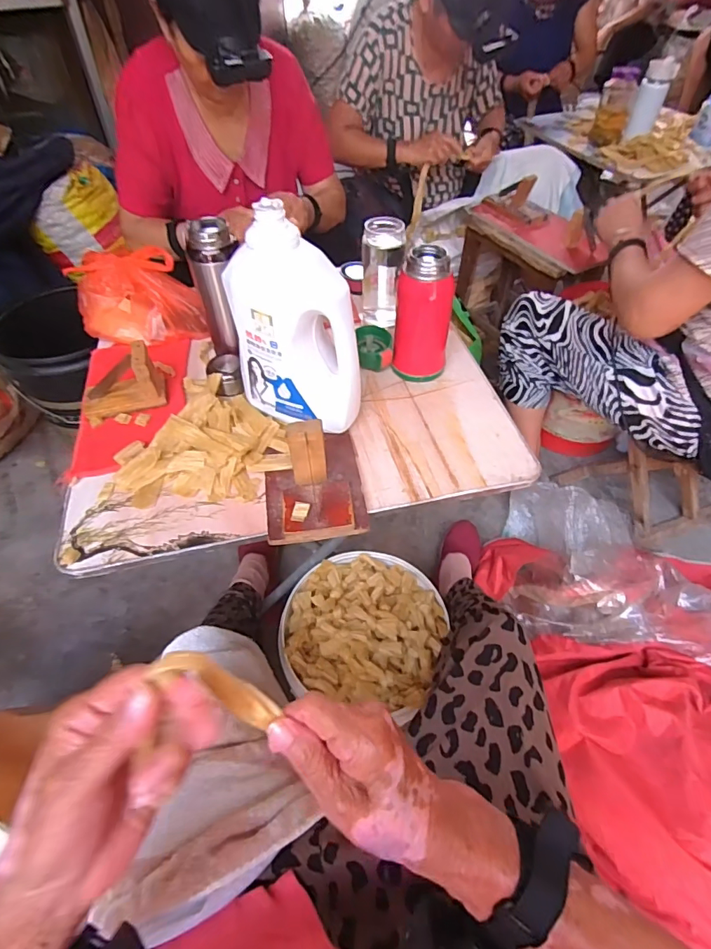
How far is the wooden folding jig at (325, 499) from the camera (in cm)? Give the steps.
Edges: (324, 434), (324, 540)
Physical span: about 12.3 cm
Span in the image = 540 - 434 = 106 px
Focal length: about 470 px
Depth = focal length * physical span / span in the image = 470 * 12.3 / 106 = 54.5 cm
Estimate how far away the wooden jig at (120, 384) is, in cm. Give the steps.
Edges: (147, 348), (82, 415)
Physical span: about 13.3 cm
Span in the image = sqrt((147 - 82)^2 + (415 - 348)^2) = 93 px
Depth = focal length * physical span / span in the image = 470 * 13.3 / 93 = 67.2 cm
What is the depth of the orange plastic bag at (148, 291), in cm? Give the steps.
Edges: (78, 299), (201, 300)
Physical span: about 20.1 cm
Span in the image = sqrt((201 - 78)^2 + (300 - 299)^2) = 123 px
Depth = focal length * physical span / span in the image = 470 * 20.1 / 123 = 76.8 cm
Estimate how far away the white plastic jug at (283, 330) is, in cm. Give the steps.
Edges: (279, 199), (325, 432)
Physical span: about 27.8 cm
Span in the image = sqrt((325 - 279)^2 + (432 - 199)^2) = 237 px
Depth = focal length * physical span / span in the image = 470 * 27.8 / 237 = 55.1 cm
